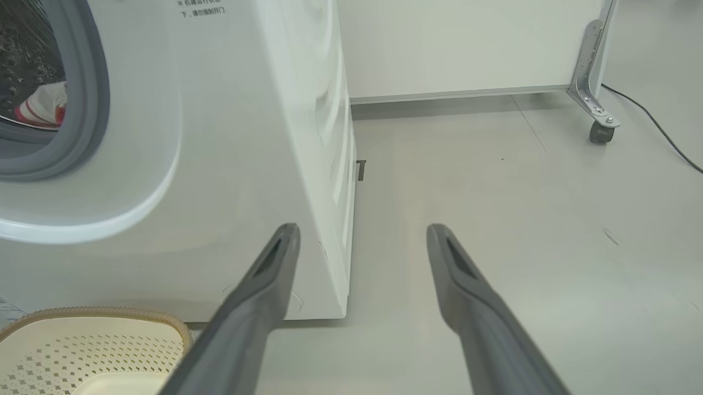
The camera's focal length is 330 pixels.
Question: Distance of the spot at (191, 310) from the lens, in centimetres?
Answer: ~41.9 cm

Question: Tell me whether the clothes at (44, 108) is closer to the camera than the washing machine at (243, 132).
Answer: no

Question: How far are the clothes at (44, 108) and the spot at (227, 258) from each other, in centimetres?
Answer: ~26.4 cm

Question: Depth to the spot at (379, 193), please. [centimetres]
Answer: ~67.8 cm

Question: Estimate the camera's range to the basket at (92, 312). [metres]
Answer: ~0.355 m

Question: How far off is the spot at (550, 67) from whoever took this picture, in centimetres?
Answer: ~76.9 cm

